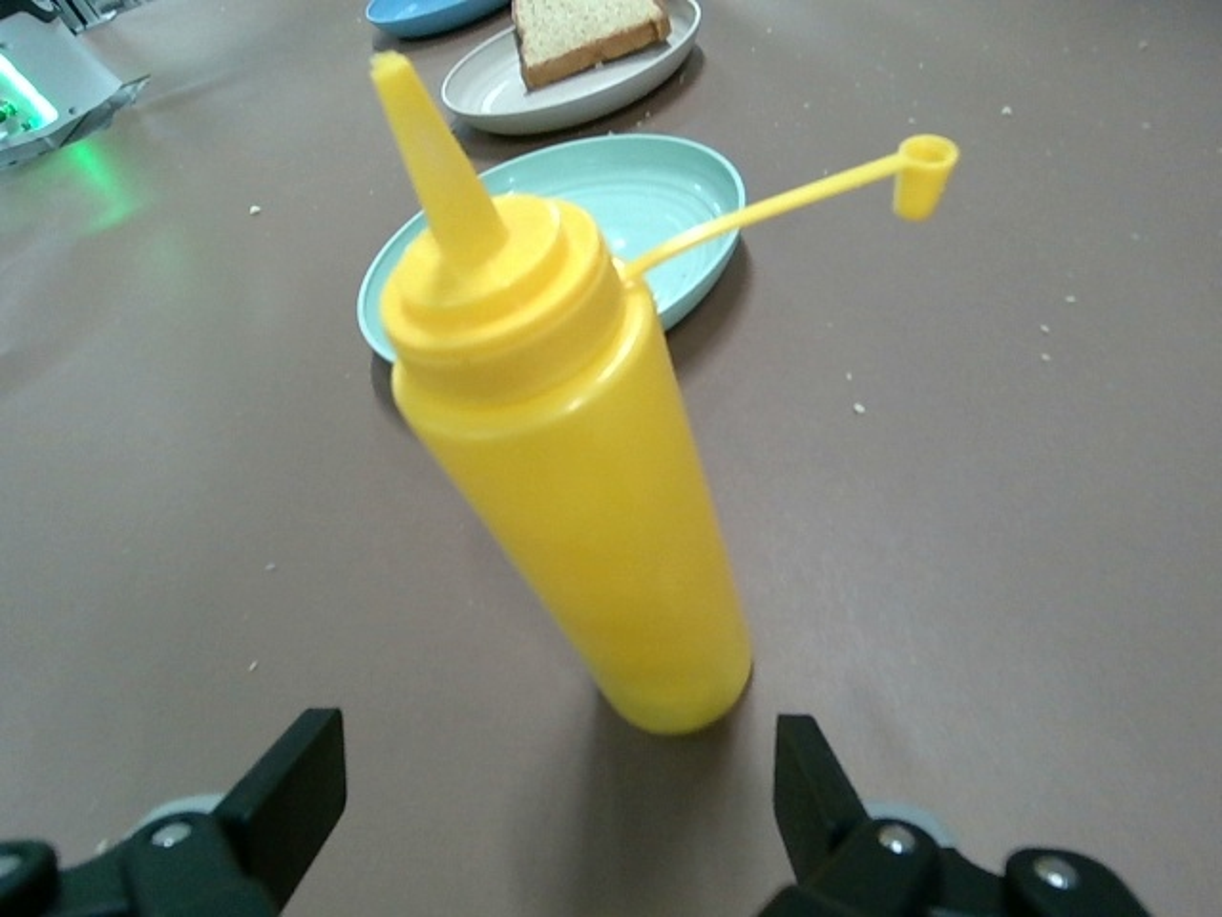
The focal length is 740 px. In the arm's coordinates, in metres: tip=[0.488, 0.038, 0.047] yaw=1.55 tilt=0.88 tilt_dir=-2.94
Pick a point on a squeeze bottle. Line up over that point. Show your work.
Squeeze bottle: pixel (531, 377)
Going straight down, the gripper lands at: (630, 806)
Offset right in the image ~ 0.023 m, ignoring height (the point only appears left of the landing spot because of the viewpoint)
Offset up in the image ~ 0.016 m
Image right, in the arm's axes = (cos(yaw), sin(yaw)) = (cos(1.55), sin(1.55)) = (0.021, 1.000)
Image up, in the arm's axes = (-sin(yaw), cos(yaw)) = (-1.000, 0.021)
Move = offset right * image right + offset up * image up = 0.023 * (0.021, 1.000) + 0.016 * (-1.000, 0.021) = (-0.016, 0.023) m
New position = tip + move = (0.488, 0.038) + (-0.016, 0.023) = (0.472, 0.061) m
Distance to move = sqrt((-0.016)**2 + 0.023**2) = 0.028 m
Lined up before moving (within 0.02 m)? 0.028 >= 0.02, so no
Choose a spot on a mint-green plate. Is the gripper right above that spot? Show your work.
Mint-green plate: pixel (646, 186)
Going straight down, the gripper lands at: (630, 806)
Offset right in the image ~ 0.022 m
Offset up in the image ~ 0.319 m
Image right, in the arm's axes = (cos(yaw), sin(yaw)) = (cos(1.55), sin(1.55)) = (0.021, 1.000)
Image up, in the arm's axes = (-sin(yaw), cos(yaw)) = (-1.000, 0.021)
Move = offset right * image right + offset up * image up = 0.022 * (0.021, 1.000) + 0.319 * (-1.000, 0.021) = (-0.319, 0.029) m
New position = tip + move = (0.488, 0.038) + (-0.319, 0.029) = (0.169, 0.067) m
Distance to move = sqrt((-0.319)**2 + 0.029**2) = 0.320 m
Lined up (within 0.02 m)? 0.320 >= 0.02, so no
